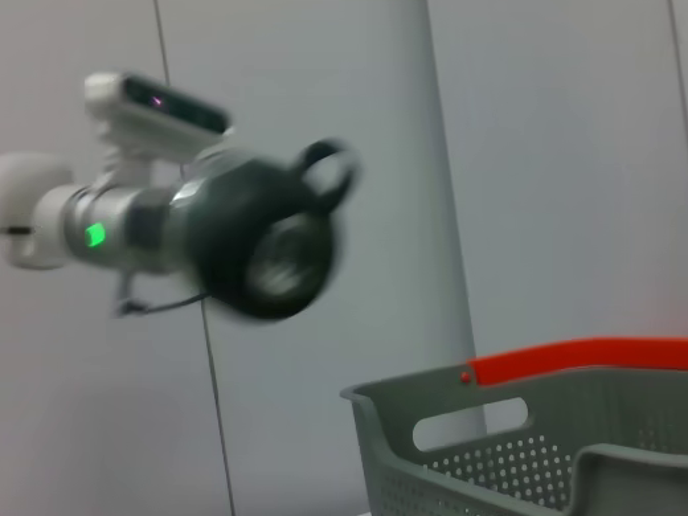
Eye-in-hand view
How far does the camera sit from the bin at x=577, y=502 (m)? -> around 0.346 metres
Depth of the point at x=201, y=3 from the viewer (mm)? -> around 906 millimetres
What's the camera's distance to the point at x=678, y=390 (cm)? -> around 61.5 centimetres
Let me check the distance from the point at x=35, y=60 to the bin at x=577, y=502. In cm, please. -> around 70.7 centimetres
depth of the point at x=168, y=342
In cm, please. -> around 87.1 centimetres
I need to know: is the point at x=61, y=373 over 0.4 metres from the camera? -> yes
